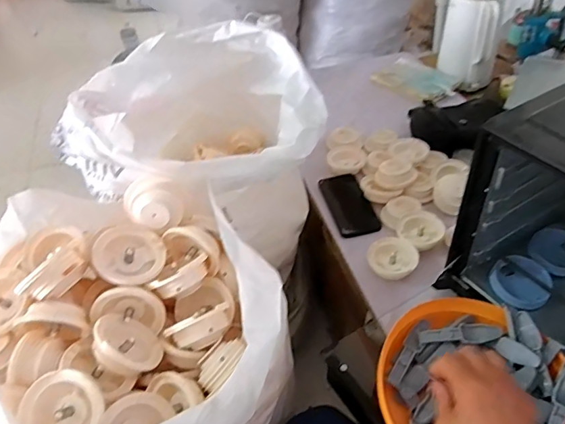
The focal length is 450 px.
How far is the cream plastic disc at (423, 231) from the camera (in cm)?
77.4
